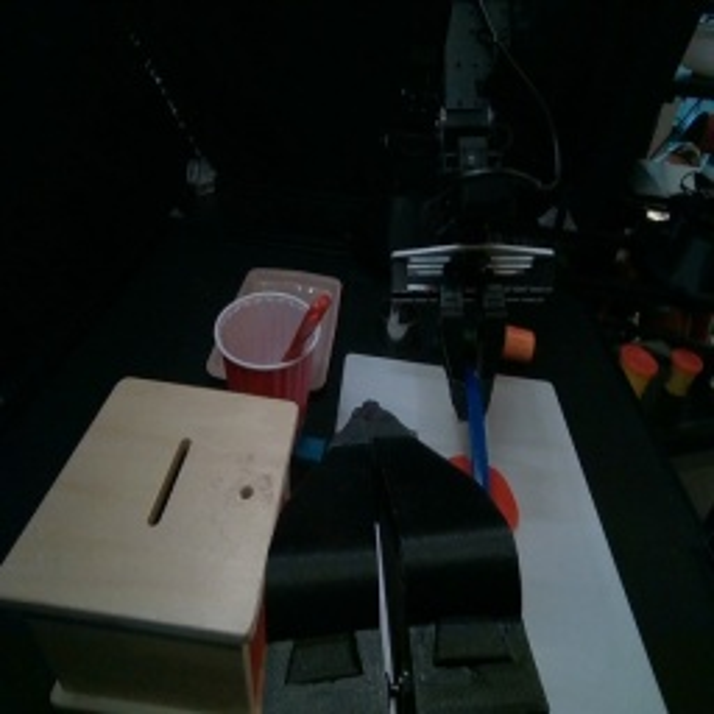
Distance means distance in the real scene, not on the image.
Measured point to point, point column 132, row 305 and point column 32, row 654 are 36 centimetres apart.
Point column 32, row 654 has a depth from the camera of 33 centimetres.
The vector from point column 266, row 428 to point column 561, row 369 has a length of 42 centimetres.
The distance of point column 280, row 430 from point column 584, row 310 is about 53 centimetres.
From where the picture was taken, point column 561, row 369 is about 58 centimetres away.
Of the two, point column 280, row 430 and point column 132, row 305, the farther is point column 132, row 305.
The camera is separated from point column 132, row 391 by 36 centimetres.
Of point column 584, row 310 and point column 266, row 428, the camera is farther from point column 584, row 310.
